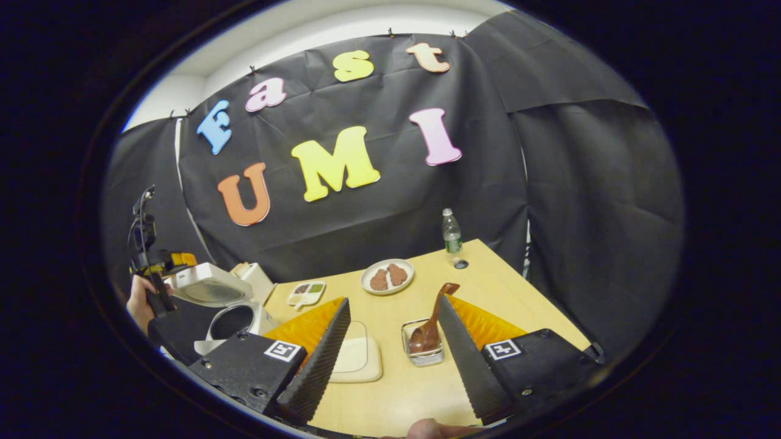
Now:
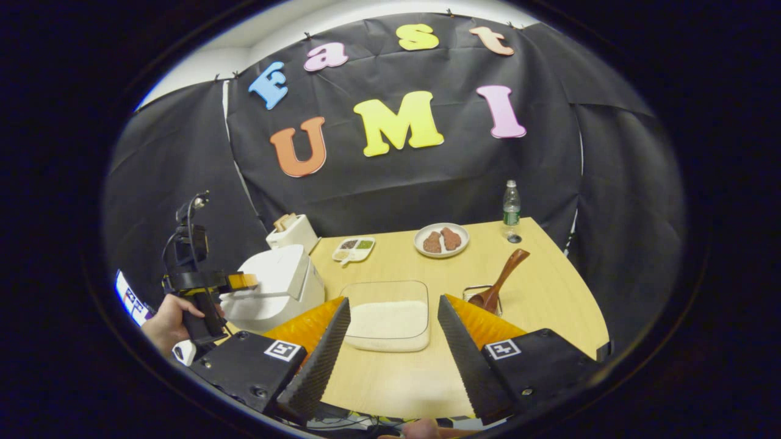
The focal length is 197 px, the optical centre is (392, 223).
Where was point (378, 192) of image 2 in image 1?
[322, 235]
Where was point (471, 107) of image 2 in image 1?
[405, 136]
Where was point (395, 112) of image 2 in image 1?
[331, 152]
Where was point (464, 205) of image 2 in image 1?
[407, 239]
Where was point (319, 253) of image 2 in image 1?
[275, 299]
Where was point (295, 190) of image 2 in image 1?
[246, 239]
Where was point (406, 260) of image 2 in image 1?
[354, 300]
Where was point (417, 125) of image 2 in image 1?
[353, 164]
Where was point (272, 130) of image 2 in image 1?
[219, 178]
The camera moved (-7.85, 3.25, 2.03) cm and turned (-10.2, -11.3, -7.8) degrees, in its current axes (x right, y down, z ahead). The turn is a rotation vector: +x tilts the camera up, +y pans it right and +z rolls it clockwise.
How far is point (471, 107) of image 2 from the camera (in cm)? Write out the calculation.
Same point in image 1: (405, 136)
Lens distortion: too large to triangulate
Depth by eye ≈ 67.1 cm
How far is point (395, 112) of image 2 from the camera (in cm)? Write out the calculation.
Same point in image 1: (331, 152)
Lens distortion: too large to triangulate
Depth by eye ≈ 74.9 cm
